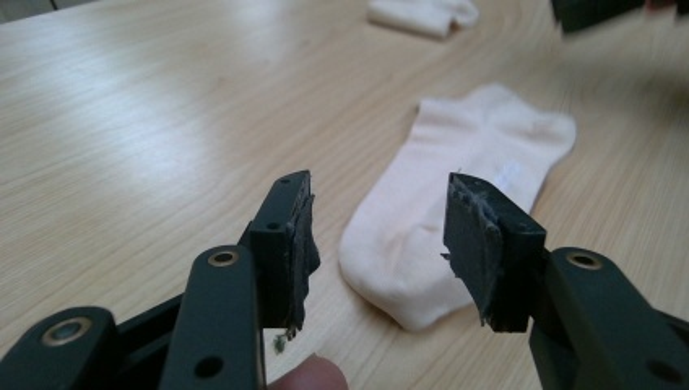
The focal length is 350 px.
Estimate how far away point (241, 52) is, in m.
0.299
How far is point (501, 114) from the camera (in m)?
0.239
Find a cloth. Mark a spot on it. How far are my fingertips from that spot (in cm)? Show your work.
Where the fingertips would meet: at (374, 218), depth ~ 11.4 cm
Cloth: at (421, 17), depth ~ 32.3 cm
Forward = object depth - fingertip depth = 32.3 - 11.4 = 20.9 cm
Right of the fingertips ~ 6.1 cm
Down from the fingertips ~ -17.2 cm
Distance = sqrt(forward**2 + right**2 + down**2) = sqrt(20.9**2 + 6.1**2 + (-17.2)**2) = 27.7 cm
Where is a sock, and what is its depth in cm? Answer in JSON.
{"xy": [485, 135], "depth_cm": 22.0}
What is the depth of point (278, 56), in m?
0.295
